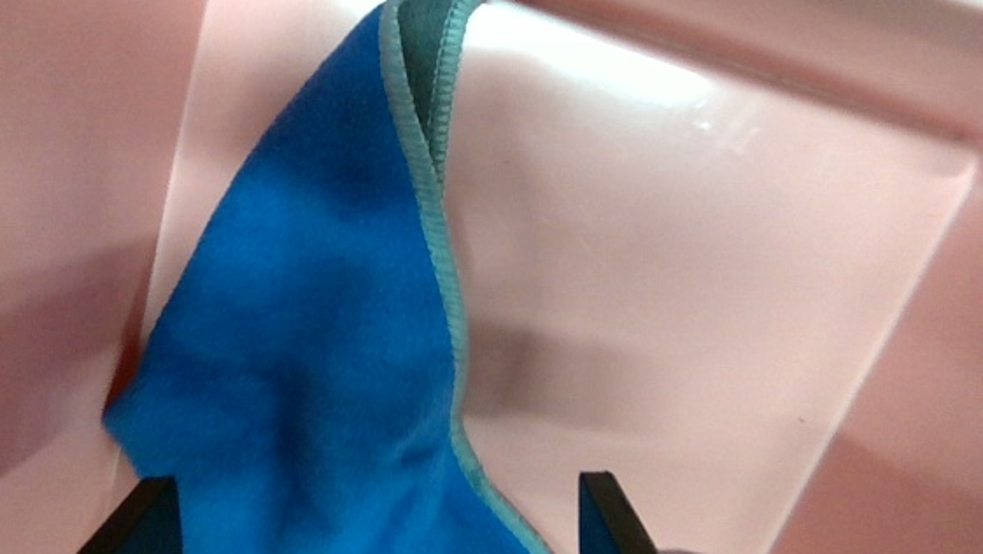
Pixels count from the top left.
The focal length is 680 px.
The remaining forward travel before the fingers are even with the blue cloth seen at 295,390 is 3.1 cm.
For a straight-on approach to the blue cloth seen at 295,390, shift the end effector 2.6 cm to the left and 1.2 cm up.
